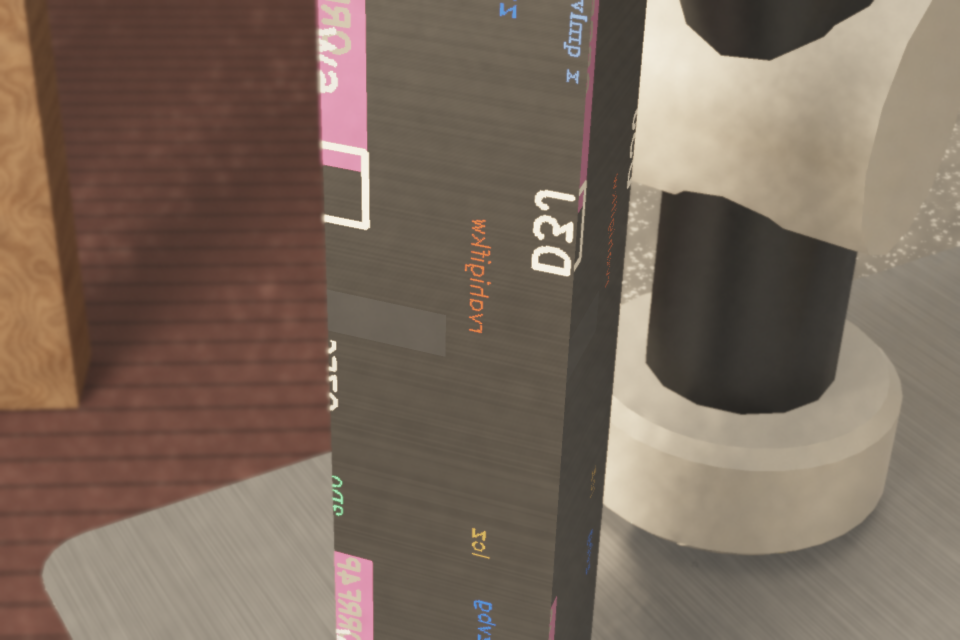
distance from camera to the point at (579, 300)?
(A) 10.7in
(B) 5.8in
A

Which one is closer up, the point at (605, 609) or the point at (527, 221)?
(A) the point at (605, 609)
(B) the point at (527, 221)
B

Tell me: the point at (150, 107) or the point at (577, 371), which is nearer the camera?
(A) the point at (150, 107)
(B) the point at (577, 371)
B

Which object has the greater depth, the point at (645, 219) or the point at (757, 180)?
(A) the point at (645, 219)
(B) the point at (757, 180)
A

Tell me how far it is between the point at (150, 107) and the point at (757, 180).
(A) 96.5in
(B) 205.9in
A

